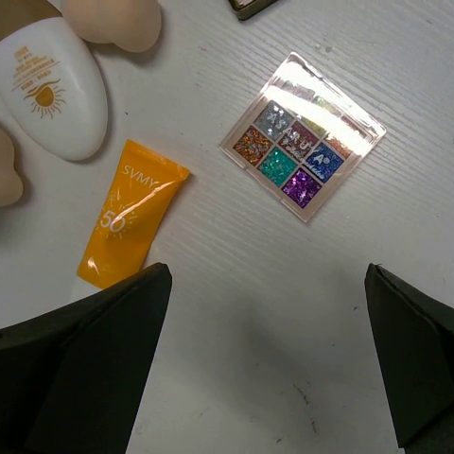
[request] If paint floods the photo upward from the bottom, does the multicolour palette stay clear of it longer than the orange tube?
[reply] Yes
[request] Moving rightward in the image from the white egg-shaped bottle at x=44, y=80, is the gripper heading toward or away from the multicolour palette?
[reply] Toward
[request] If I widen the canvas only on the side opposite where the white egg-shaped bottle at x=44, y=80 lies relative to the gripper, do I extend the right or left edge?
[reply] Right
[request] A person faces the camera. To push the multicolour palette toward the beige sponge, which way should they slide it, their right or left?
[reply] Right
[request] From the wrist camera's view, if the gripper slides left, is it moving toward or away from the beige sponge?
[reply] Toward
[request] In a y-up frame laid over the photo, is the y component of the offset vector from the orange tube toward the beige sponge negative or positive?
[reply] Positive
